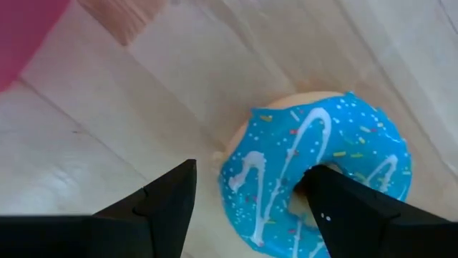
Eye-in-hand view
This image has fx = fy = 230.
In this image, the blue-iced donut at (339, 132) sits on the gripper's right.
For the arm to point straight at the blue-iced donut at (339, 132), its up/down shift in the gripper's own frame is 1 inch up.
